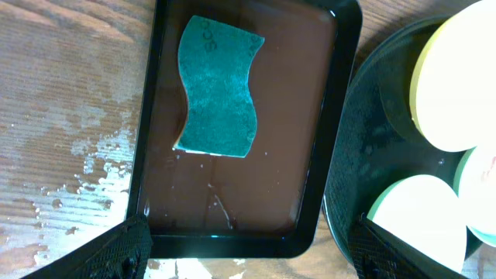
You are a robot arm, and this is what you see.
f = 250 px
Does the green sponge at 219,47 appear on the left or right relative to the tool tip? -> left
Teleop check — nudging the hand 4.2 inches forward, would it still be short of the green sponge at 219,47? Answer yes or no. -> yes
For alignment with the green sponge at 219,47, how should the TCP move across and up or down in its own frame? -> left by 1.0 inches, up by 1.9 inches
